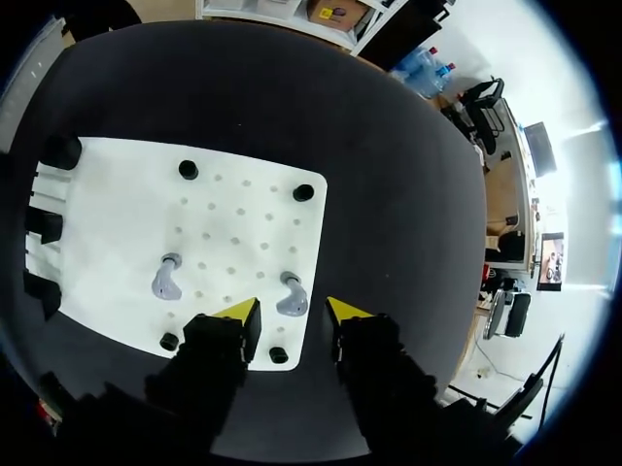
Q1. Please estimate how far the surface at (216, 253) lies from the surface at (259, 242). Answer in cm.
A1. approx. 3.0 cm

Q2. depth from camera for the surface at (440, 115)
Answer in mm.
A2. approx. 233 mm

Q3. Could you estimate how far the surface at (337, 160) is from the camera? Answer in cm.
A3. approx. 16.2 cm

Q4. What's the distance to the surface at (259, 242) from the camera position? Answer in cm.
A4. approx. 13.5 cm

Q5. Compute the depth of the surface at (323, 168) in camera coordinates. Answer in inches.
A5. approx. 6.2 in

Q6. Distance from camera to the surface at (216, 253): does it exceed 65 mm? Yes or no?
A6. yes

